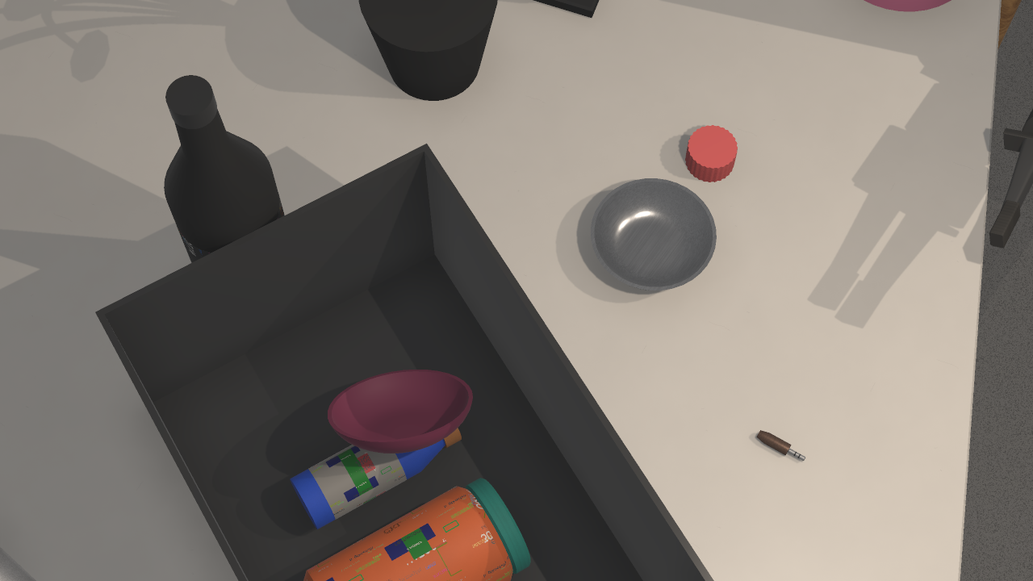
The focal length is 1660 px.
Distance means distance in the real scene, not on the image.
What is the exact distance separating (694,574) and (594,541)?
0.175m

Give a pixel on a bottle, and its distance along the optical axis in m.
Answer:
(358,478), 1.220 m

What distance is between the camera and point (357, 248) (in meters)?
1.260

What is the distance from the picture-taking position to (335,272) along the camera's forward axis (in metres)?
1.273

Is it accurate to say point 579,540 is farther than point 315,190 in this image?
No

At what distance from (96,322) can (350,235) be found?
0.773ft

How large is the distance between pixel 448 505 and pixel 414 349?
0.170m

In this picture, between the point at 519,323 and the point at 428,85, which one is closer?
the point at 519,323

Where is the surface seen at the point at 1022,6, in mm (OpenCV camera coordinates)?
(734, -413, 2418)

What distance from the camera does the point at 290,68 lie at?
1.420m

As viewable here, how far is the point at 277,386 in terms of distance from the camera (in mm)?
1294

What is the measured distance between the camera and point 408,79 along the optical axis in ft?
4.499

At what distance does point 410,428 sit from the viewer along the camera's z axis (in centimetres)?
122.5

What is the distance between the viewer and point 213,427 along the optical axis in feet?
4.198

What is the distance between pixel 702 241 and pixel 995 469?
95.0 centimetres

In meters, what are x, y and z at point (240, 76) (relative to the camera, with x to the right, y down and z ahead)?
(-0.234, -0.182, 1.417)

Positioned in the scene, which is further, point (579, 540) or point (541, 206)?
point (541, 206)

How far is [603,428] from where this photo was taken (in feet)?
3.633
